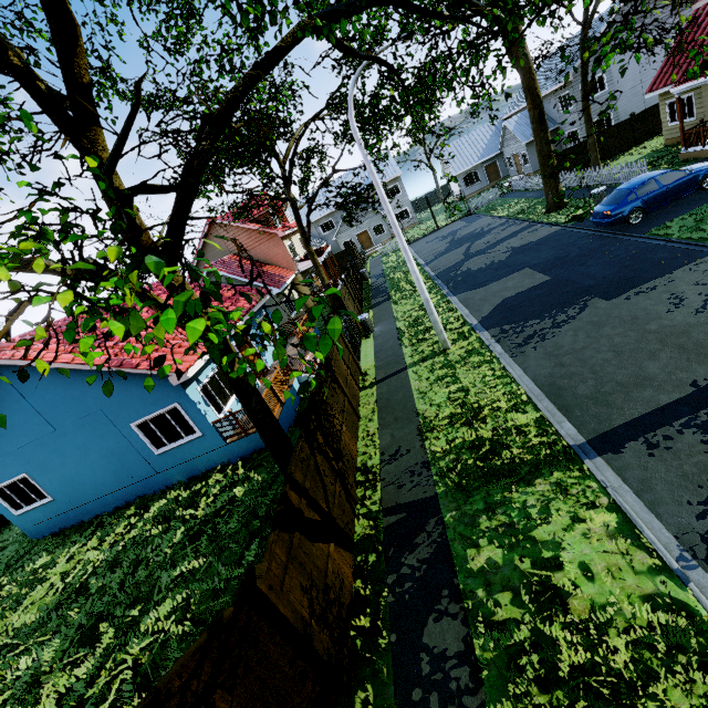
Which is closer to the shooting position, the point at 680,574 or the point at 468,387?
the point at 680,574

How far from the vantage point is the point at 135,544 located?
10609mm

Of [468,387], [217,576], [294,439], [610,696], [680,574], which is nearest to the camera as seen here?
[610,696]

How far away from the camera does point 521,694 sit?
4.29m

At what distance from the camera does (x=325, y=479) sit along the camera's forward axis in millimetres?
7133

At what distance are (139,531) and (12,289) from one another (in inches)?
434

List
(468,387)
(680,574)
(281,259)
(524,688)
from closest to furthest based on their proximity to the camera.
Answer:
(524,688)
(680,574)
(468,387)
(281,259)

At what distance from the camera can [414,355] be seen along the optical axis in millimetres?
13414

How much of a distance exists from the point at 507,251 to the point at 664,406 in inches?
570

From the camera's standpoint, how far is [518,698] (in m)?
4.27

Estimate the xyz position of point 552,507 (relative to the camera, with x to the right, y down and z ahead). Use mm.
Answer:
(3414, 2634, 6086)

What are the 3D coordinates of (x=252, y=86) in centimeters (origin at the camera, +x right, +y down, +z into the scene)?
(-156, -412, 546)

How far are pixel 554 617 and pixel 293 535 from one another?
12.2 feet

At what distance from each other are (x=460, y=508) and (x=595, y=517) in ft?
7.18

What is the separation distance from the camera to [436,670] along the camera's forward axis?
4855mm

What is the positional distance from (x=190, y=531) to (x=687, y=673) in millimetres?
10163

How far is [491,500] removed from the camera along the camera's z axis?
668 cm

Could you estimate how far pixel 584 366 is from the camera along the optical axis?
877 centimetres

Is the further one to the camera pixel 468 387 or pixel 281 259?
pixel 281 259

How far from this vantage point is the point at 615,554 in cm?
510

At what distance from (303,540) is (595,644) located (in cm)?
396

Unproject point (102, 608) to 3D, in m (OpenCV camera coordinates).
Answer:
(-6.30, 6.39, 8.87)

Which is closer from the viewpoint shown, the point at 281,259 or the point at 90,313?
the point at 90,313
